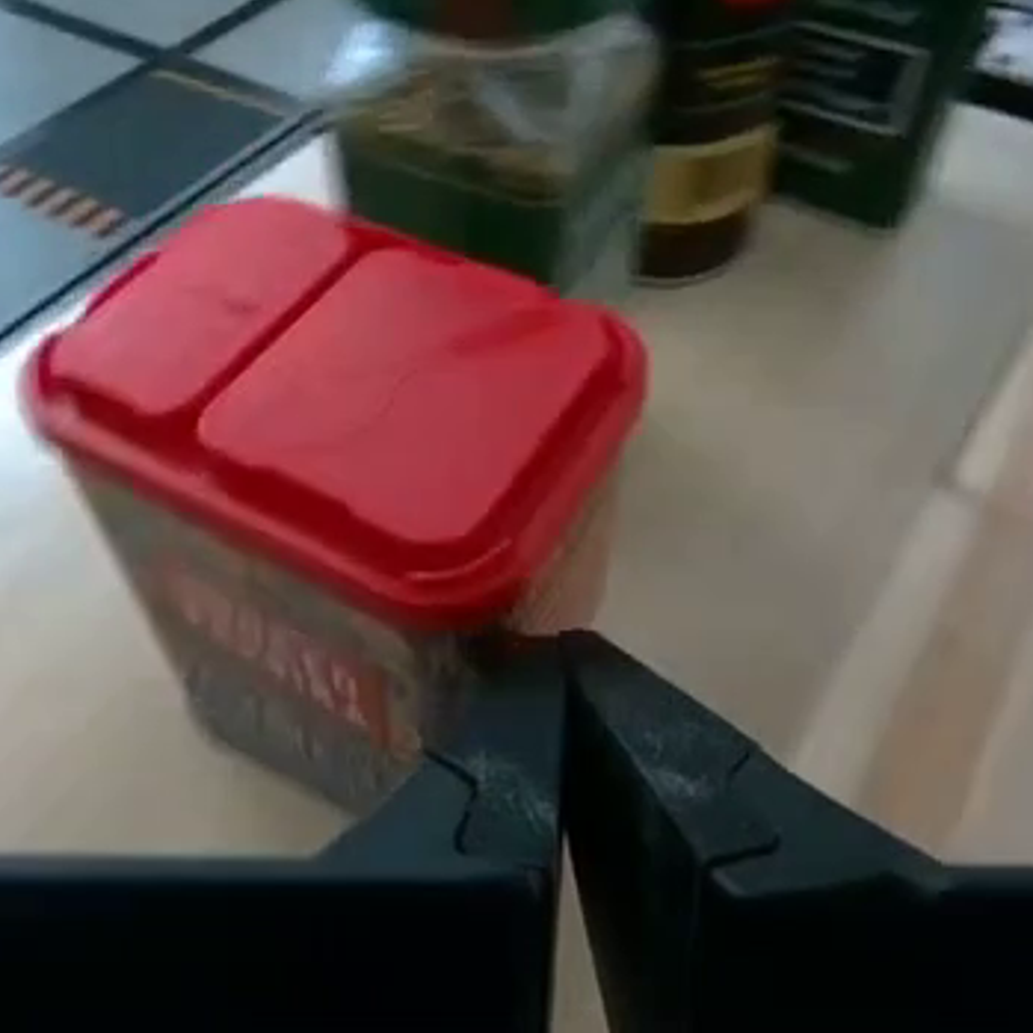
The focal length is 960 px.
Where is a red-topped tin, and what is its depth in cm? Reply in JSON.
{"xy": [324, 392], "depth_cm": 10.1}
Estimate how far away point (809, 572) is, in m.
0.185
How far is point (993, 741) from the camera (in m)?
0.315
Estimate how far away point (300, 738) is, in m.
0.141
